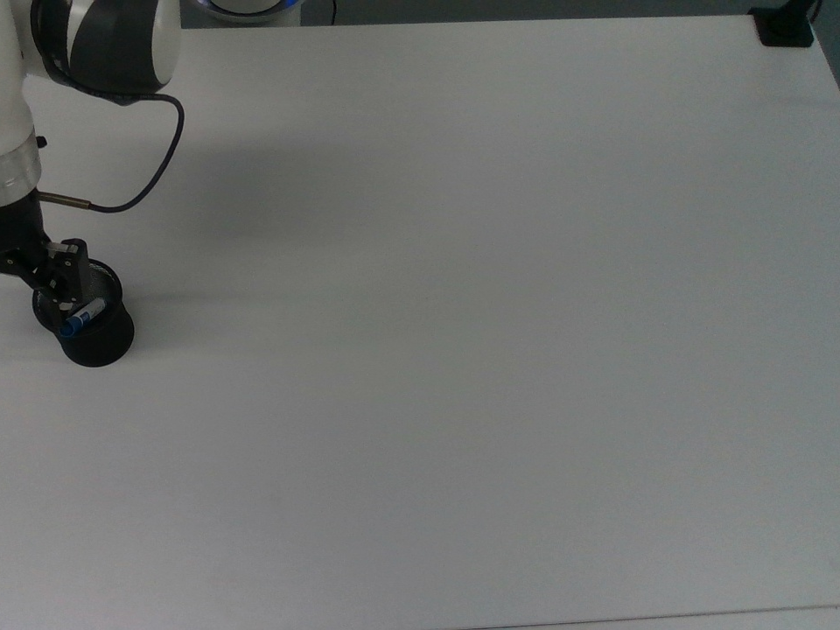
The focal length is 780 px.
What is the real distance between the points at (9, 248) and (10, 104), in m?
0.14
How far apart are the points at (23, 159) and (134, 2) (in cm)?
14.5
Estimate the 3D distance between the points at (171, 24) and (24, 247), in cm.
23.2
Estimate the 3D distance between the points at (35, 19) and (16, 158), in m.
0.10
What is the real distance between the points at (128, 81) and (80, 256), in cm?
18.0
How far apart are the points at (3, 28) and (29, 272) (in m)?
0.23
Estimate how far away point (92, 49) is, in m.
0.56
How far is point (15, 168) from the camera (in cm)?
58.8
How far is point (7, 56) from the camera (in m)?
0.53
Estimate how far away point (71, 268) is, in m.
0.68
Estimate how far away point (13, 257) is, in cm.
67.5
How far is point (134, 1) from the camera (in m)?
0.55
